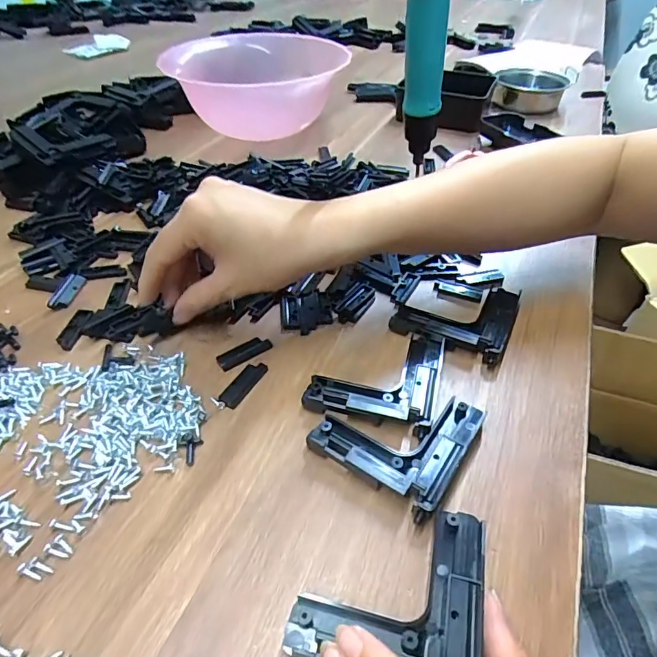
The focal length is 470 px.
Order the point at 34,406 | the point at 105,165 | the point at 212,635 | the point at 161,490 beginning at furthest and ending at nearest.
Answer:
the point at 105,165 → the point at 34,406 → the point at 161,490 → the point at 212,635

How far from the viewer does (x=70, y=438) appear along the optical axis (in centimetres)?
25.4

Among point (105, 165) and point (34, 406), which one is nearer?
point (34, 406)

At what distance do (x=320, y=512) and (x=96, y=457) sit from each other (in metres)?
0.122

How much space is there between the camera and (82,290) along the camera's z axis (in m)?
0.346

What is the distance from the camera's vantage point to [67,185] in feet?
1.472

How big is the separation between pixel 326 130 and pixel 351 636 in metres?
0.559

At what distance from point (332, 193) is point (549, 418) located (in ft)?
0.923

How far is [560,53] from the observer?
0.856 meters

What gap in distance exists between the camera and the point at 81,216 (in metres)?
0.408

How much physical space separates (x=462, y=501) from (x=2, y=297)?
1.127 ft

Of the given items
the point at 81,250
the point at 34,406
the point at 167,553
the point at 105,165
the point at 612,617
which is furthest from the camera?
the point at 105,165

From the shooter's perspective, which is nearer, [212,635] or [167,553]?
[212,635]

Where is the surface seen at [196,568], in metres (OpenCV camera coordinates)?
(-0.059, 0.108, 0.209)

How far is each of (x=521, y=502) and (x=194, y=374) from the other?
0.197 meters

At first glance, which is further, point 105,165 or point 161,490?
point 105,165

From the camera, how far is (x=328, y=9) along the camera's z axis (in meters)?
1.500

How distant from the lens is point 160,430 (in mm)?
257

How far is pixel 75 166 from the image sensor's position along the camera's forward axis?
454 mm

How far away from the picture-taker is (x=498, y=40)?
0.994m

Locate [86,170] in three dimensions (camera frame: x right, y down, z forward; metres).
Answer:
(-0.236, -0.154, 0.454)

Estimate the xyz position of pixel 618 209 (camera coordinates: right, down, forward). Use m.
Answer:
(0.186, -0.076, 0.299)

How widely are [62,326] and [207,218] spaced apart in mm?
148
